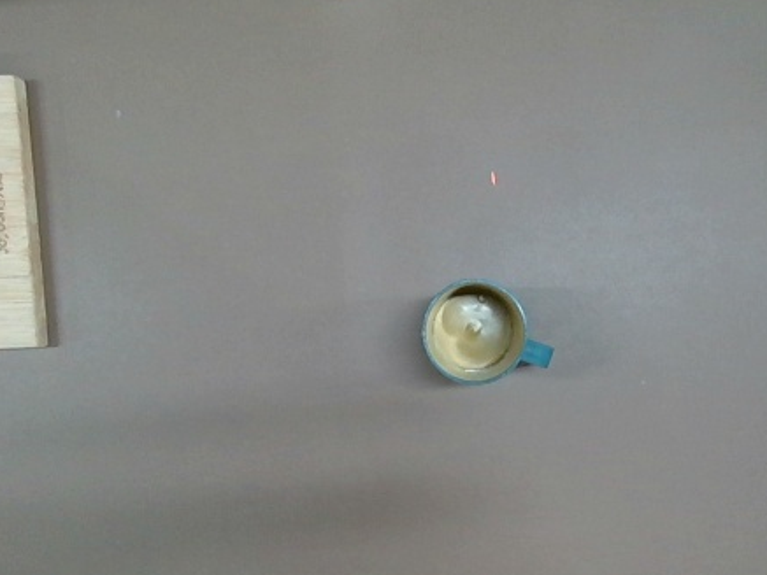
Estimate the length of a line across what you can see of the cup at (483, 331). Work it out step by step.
Physical size ~ 9.0 cm
Endpoints: (469, 279), (496, 379)
Size in pixels = sqrt((496 - 469)**2 + (379 - 279)**2) = 104 px
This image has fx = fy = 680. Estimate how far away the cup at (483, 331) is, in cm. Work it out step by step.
Distance from the camera = focal length * physical size / size in pixels = 680 * 9.0 / 104 = 58.8 cm
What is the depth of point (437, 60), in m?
0.603
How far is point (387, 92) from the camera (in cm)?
60.5
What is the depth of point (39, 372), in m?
0.619
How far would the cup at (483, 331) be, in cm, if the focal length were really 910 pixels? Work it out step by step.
Distance from the camera = focal length * physical size / size in pixels = 910 * 9.0 / 104 = 78.8 cm
